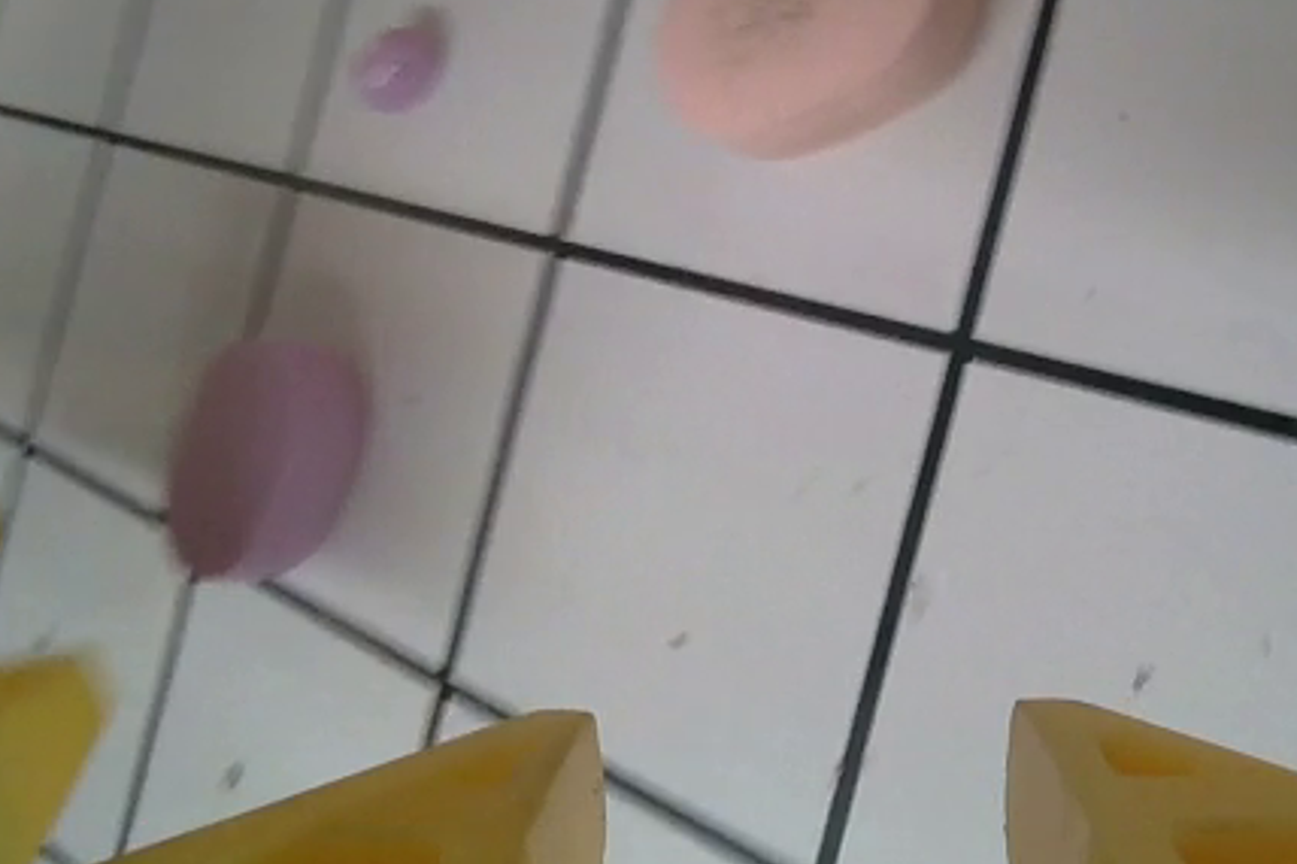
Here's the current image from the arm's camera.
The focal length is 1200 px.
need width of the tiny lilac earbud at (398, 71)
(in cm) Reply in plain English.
Close to 2.5 cm.
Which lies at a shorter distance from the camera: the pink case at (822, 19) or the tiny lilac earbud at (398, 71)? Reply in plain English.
Pretty sure it's the pink case.
